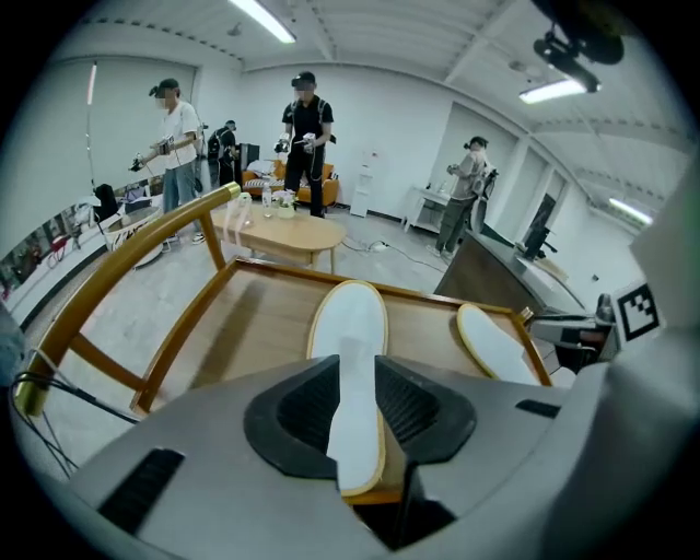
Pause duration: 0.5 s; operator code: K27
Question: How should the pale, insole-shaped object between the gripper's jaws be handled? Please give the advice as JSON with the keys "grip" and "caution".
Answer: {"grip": "Hold it gently by its narrow middle section with even pressure from both jaws.", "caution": "Avoid squeezing hard, as it may bend or crease."}

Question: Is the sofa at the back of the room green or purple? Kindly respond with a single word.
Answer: Orange

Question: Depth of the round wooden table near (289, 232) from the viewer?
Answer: 3.0ft.

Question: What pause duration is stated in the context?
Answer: The stated pause duration is 0.5 s.

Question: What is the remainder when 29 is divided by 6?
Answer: The remainder is five.

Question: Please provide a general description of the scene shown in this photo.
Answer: The photo shows a bright indoor room with white walls and ceiling lights, seen through a wide-angle lens above a gripper. In the foreground, the gripper's dark jaws are at a pale, insole-shaped object on a wooden cart or tray, with a similar object lying to the right. Several people wearing caps and equipment stand in the background near a wooden table and an orange sofa.

